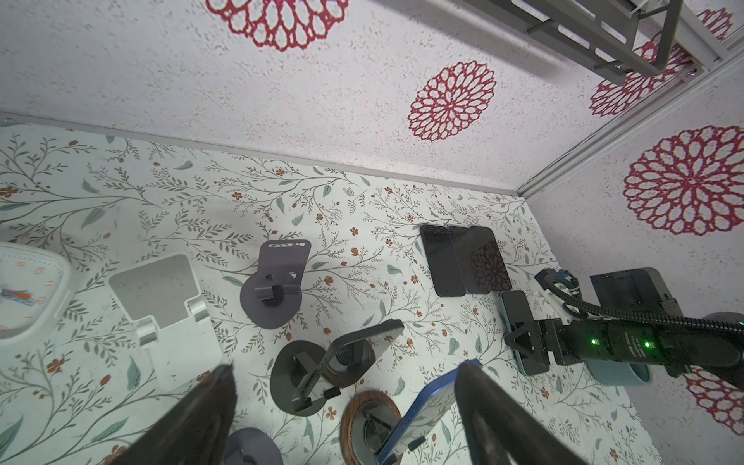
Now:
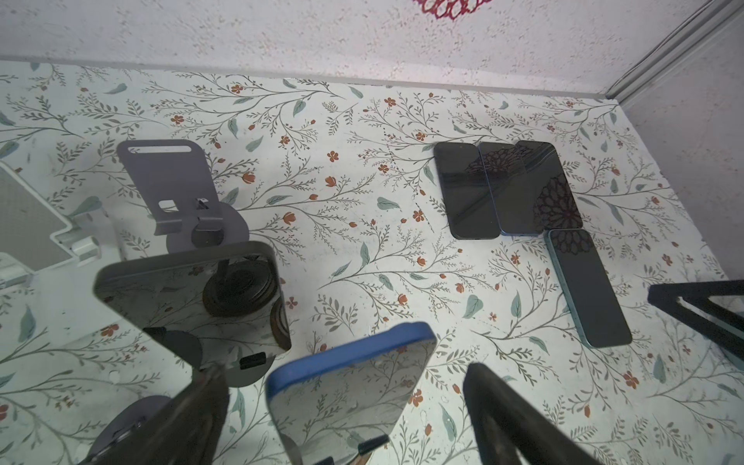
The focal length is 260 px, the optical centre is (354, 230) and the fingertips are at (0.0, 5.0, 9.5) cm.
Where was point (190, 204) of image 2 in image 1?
[283, 276]
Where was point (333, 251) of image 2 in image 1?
[361, 306]
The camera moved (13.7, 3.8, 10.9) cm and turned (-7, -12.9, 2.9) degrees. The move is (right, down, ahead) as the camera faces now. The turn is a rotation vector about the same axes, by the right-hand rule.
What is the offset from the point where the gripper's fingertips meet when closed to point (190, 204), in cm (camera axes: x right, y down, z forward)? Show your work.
In image 1: (283, 276)
Lens distortion: small
With the camera's turn undone = (283, 276) rotated by (7, 12.9, -2.9) degrees = (345, 245)
Parallax in x = 345 - 190 = 155 px
Pixels from centre = 345 - 354 = -9 px
Depth = (focal length · move right - pixels from centre · move ahead) / parallax = (260 · 13.7 - (-9) · 10.9) / 155 = (3562 - (-98.1)) / 155 = 3660.1 / 155 = 23.6 cm
Right of the camera ≈ -14.8 cm
Down from the camera ≈ -2.2 cm
Offset = (right, down, depth) - fingertips = (-14.8, -2.2, 23.6) - (0.0, 5.0, 9.5) = (-14.8, -7.2, 14.1) cm
Between the fingers? no
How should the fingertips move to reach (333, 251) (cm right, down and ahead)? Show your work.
In image 1: (361, 306)
Lens distortion: small
With the camera's turn undone = (361, 306) rotated by (7, 12.9, -2.9) degrees = (423, 272)
Parallax in x = 423 - 333 = 90 px
Pixels from centre = 423 - 354 = 69 px
Depth = (focal length · move right - pixels from centre · move ahead) / parallax = (260 · 13.7 - 69 · 10.9) / 90 = (3562 - 752.1) / 90 = 2809.9 / 90 = 31.2 cm
Right of the camera = (x - centre x) · depth / focal length = (333 - 354) · 31.2 / 260 = -2.5 cm
Down from the camera = (y - centre y) · depth / focal length = (251 - 230) · 31.2 / 260 = 2.5 cm
Offset = (right, down, depth) - fingertips = (-2.5, 2.5, 31.2) - (0.0, 5.0, 9.5) = (-2.5, -2.5, 21.7) cm
Between the fingers? no
